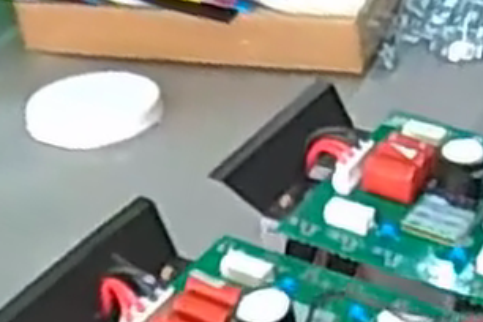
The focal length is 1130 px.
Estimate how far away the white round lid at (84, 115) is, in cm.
86.5
